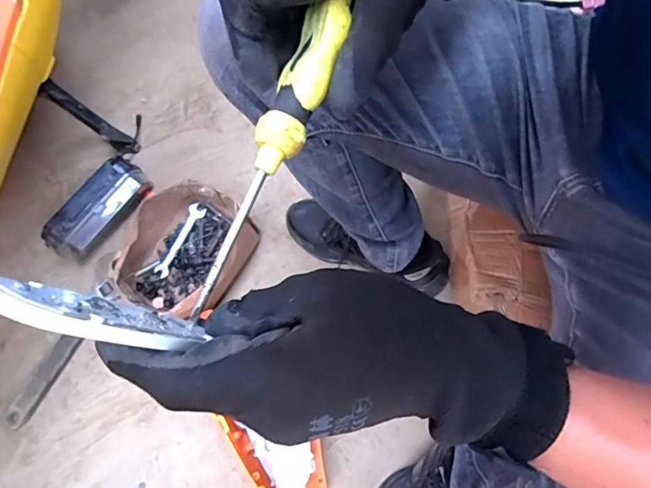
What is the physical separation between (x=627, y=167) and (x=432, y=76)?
16.2 cm

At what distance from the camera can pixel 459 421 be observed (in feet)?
0.614

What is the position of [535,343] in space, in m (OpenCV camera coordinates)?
(0.091, 0.043, 0.196)

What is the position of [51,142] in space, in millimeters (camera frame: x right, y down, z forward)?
(-511, -189, 843)

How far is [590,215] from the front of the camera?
0.360 meters

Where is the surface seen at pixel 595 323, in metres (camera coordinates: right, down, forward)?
(0.201, 0.059, 0.337)

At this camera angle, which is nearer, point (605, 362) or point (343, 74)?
point (343, 74)

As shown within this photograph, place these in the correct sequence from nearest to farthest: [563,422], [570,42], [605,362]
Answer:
1. [563,422]
2. [605,362]
3. [570,42]

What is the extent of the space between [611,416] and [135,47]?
1019mm

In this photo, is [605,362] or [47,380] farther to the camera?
[47,380]

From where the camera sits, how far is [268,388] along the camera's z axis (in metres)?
0.170

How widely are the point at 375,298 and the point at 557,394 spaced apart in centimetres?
8.2

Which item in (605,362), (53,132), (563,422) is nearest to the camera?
(563,422)

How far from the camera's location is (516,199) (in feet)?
1.429

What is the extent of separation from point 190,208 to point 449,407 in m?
0.650

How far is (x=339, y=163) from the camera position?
0.453 m

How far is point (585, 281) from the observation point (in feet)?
1.188

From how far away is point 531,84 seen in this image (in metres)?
0.386

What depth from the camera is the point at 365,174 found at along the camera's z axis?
48.0cm

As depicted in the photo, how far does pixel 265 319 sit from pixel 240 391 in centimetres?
3.9

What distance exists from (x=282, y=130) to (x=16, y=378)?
2.324 ft

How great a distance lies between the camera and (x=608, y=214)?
35.0 centimetres

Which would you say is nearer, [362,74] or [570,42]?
[362,74]
